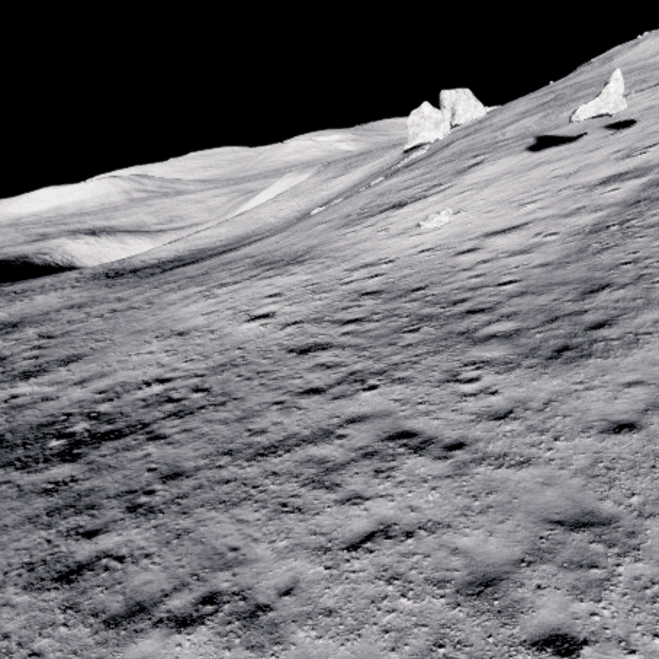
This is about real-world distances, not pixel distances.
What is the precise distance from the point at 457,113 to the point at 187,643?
82319 millimetres

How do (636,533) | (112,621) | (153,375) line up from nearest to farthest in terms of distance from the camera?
(636,533), (112,621), (153,375)

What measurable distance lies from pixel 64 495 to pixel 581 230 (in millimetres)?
19022

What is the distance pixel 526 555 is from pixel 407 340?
8400 mm

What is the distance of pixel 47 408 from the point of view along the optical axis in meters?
18.8

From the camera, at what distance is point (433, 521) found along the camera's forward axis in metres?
7.73

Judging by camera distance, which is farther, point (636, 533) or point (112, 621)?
point (112, 621)

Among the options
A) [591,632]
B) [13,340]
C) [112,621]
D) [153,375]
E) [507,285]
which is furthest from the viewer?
[13,340]

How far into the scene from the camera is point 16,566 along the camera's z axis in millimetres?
10006

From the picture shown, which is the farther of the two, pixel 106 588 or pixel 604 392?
pixel 604 392

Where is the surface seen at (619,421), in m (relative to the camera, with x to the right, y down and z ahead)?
(5.46, 1.73, 8.40)

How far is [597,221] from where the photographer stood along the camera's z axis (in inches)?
690

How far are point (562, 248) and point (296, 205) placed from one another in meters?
66.8

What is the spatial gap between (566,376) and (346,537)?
6.03 m

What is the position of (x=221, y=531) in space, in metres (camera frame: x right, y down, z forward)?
(-2.06, 3.92, 9.15)

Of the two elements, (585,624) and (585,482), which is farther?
(585,482)

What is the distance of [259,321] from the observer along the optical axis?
21282 mm

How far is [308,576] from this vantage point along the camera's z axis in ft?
24.7

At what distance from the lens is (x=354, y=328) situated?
16722 mm

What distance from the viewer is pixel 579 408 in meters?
9.08

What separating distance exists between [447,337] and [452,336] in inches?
5.4

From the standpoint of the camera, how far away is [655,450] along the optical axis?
7538 mm

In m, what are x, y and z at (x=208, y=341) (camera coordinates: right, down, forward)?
(-5.29, 0.54, 20.93)
